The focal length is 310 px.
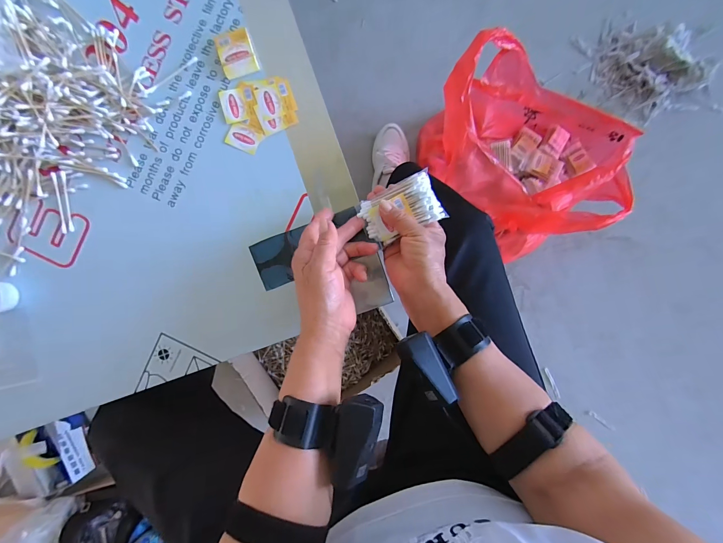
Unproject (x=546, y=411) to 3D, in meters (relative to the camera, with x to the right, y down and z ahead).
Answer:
(0.159, 0.120, 0.267)

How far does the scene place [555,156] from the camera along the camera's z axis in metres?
0.726

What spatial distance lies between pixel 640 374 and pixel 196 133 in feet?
3.797

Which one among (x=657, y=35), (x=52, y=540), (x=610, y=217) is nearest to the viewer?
(x=610, y=217)

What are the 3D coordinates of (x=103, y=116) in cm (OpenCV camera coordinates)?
(-30.6, -18.5, 37.0)

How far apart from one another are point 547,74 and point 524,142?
0.271 m

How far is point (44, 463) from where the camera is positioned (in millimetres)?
750

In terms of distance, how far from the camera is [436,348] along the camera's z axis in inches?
11.74

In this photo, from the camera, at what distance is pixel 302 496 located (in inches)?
9.74

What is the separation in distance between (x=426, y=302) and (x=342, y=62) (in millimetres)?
792

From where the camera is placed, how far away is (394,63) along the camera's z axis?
0.837 metres

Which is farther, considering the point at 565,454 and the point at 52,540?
the point at 52,540

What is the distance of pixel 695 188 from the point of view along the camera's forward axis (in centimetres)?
100.3

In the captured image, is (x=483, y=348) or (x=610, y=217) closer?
(x=483, y=348)

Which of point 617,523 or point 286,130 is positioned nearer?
point 617,523

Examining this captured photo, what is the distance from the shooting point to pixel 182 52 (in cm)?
37.8

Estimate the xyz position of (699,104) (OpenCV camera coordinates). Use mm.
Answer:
(887, -438, 818)

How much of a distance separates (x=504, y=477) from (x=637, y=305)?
0.837 m

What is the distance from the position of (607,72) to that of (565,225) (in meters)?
0.490

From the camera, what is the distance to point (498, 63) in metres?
0.604

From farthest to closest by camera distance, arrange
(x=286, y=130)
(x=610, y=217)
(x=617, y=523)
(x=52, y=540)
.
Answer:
(x=52, y=540) → (x=610, y=217) → (x=286, y=130) → (x=617, y=523)

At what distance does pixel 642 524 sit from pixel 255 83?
542mm

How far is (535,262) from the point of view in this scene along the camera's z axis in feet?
2.707
